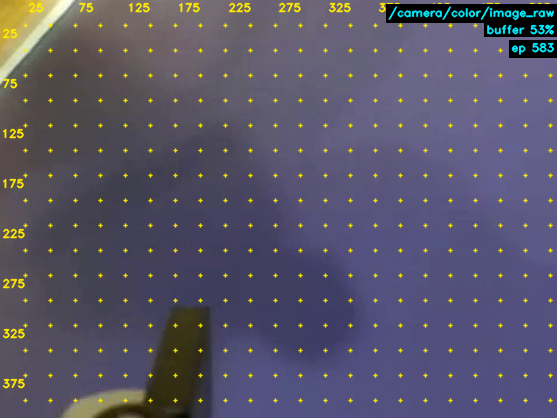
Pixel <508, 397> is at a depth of 36 centimetres.
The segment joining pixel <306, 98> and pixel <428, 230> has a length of 21 centimetres.
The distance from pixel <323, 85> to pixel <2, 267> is 37 centimetres.
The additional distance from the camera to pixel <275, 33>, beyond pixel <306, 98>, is 11 centimetres.
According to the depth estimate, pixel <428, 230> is 46 centimetres from the camera.
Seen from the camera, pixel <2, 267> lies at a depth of 81 centimetres.
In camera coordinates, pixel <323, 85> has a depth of 64 centimetres.
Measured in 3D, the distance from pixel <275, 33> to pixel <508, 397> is 46 centimetres.
